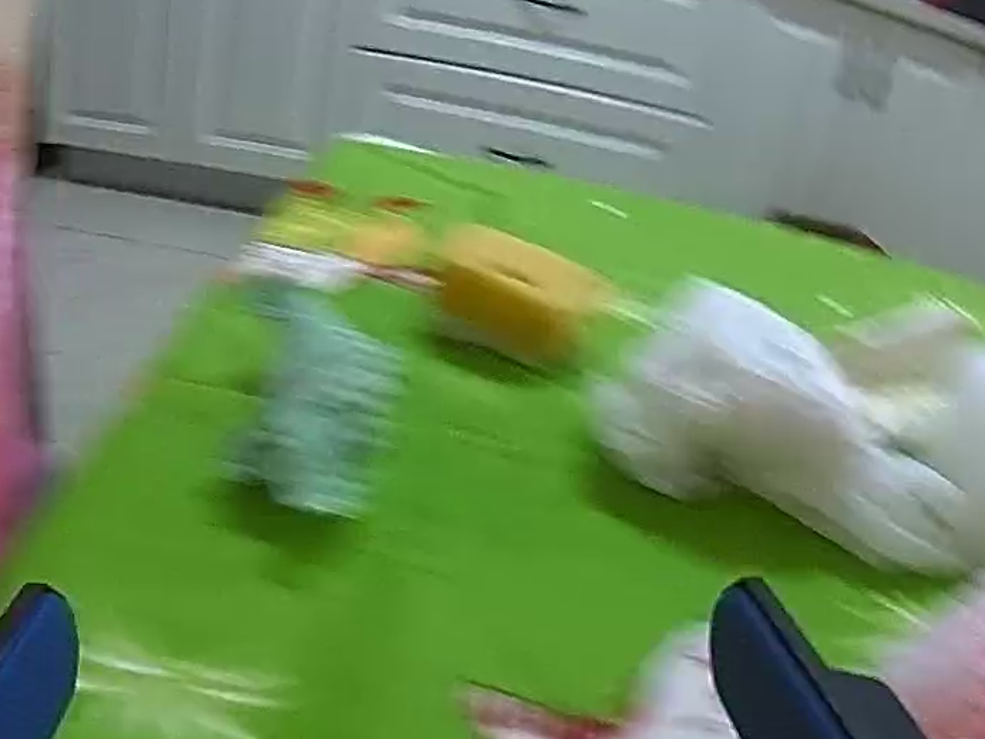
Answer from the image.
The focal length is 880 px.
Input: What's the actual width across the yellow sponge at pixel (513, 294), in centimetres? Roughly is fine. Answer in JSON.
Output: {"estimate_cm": 6}
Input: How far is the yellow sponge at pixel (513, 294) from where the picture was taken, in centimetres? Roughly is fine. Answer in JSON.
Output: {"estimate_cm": 33}
